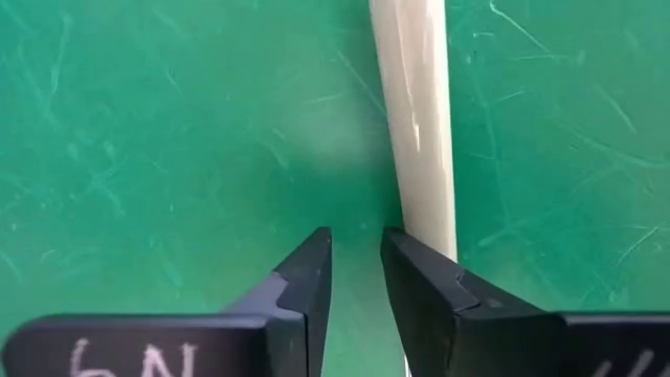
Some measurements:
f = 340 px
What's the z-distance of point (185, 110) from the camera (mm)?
123 mm
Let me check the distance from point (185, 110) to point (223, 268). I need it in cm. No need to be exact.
6 cm
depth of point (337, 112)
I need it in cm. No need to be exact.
11 cm
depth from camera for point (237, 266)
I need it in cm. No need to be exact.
13 cm
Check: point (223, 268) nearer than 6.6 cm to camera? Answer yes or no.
no
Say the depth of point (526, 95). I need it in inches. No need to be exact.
4 in
